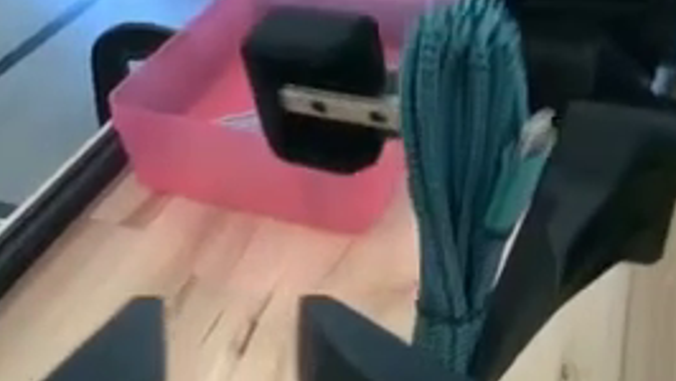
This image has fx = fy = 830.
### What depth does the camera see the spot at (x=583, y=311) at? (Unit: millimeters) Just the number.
473

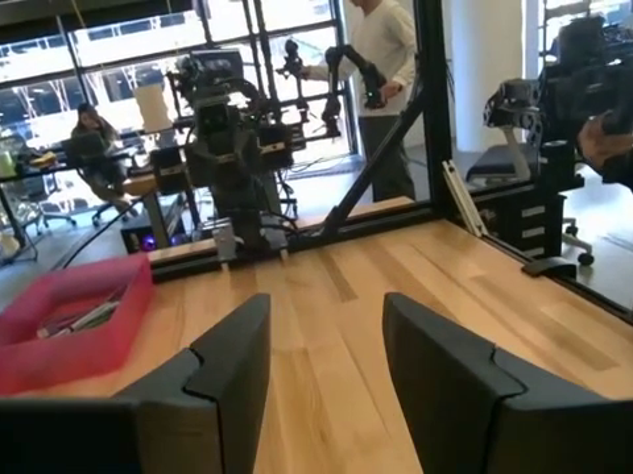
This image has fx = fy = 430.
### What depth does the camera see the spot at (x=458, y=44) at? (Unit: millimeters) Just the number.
3626

